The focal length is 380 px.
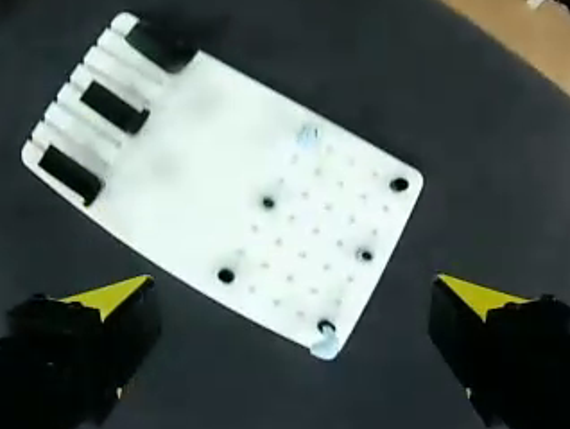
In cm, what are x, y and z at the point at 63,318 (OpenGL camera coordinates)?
(-4.7, -2.4, -7.0)

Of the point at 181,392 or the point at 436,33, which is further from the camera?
the point at 436,33

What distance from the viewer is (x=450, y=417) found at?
0.277 meters

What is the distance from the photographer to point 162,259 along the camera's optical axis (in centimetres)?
26.6

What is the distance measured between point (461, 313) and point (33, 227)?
30.6 centimetres

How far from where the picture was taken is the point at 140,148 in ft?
0.889

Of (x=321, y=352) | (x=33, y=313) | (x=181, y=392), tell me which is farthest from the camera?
(x=181, y=392)

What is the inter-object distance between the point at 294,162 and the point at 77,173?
0.530ft

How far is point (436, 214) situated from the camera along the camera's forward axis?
0.960 feet

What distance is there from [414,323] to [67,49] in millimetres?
379

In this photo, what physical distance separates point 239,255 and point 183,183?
66 mm

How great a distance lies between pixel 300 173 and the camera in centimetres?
28.0

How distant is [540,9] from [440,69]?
4.927 ft

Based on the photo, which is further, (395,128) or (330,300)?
(395,128)

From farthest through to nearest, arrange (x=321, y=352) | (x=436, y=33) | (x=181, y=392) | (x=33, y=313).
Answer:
(x=436, y=33), (x=181, y=392), (x=321, y=352), (x=33, y=313)

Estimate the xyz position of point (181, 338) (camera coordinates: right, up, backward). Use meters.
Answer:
(-0.077, -0.095, -0.268)

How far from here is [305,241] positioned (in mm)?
275

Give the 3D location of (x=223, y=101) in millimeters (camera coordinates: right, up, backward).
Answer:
(-48, 86, -280)

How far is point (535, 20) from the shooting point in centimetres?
118.3

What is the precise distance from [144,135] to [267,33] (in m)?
0.135

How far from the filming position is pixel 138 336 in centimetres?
9.3

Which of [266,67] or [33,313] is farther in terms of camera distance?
[266,67]

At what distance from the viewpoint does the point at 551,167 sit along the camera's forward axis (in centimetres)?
30.7
